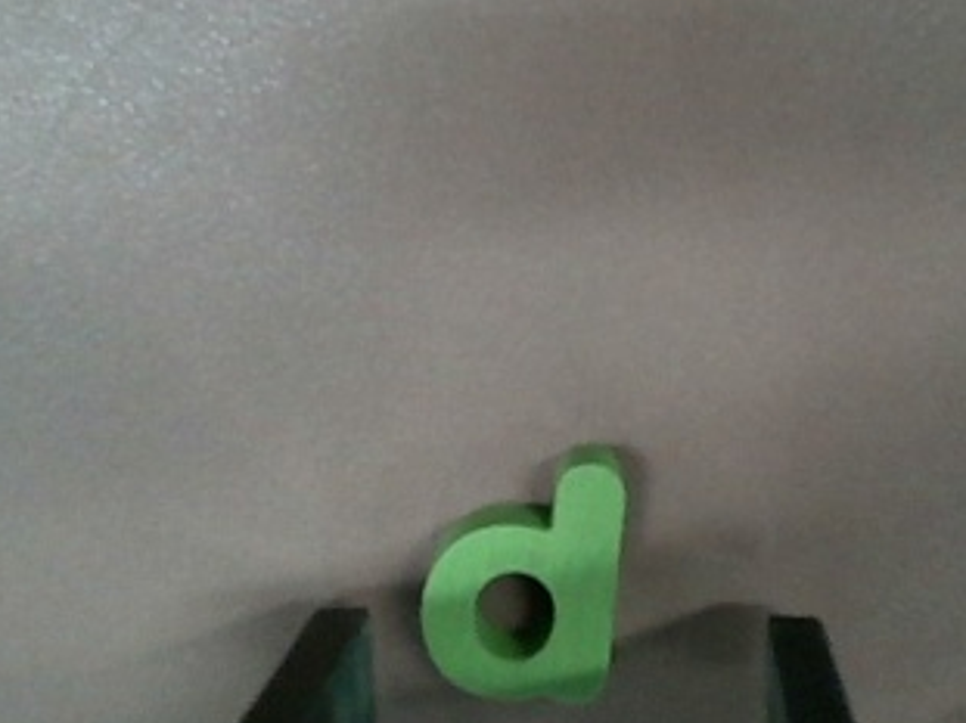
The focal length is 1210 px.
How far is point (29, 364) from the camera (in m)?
0.152
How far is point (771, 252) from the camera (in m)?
0.154
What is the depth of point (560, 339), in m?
0.155
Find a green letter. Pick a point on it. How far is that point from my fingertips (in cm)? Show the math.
Where the fingertips would meet: at (564, 710), depth: about 16.4 cm
Green letter: at (563, 550), depth: about 15.2 cm
Forward = object depth - fingertip depth = 15.2 - 16.4 = -1.2 cm
Right of the fingertips: about 0.1 cm
Down from the fingertips: about -2.5 cm
Total distance = sqrt(forward^2 + right^2 + down^2) = sqrt((-1.2)^2 + 0.1^2 + (-2.5)^2) = 2.8 cm
